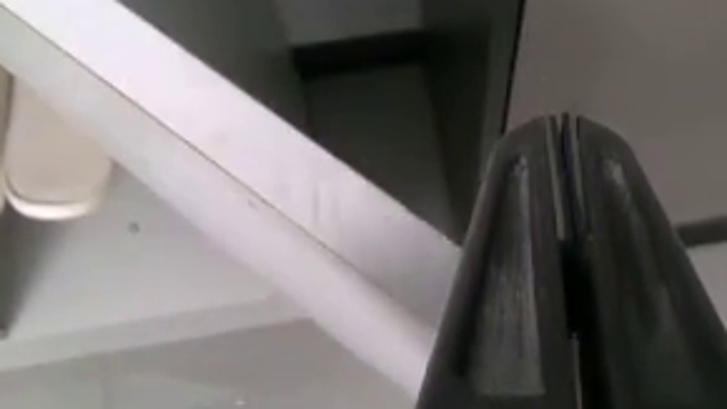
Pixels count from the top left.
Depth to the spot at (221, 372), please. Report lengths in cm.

about 95.0 cm

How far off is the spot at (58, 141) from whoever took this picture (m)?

about 0.625 m

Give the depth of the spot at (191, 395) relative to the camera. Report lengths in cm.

about 95.3 cm

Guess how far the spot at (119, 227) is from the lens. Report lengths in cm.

about 86.5 cm

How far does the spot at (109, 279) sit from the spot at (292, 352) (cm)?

about 21.8 cm

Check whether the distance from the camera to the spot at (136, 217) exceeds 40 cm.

yep

